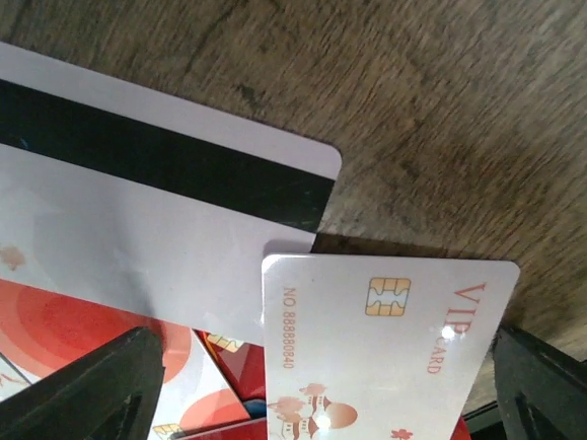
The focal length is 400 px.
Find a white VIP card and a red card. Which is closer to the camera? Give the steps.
White VIP card: at (377, 342), depth ≈ 9.4 cm
Red card: at (246, 437), depth ≈ 11.7 cm
Compare the depths: 9.4 < 11.7
Closer: white VIP card
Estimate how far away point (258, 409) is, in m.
0.11
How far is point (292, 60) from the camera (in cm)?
6.3
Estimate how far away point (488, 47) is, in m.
0.06
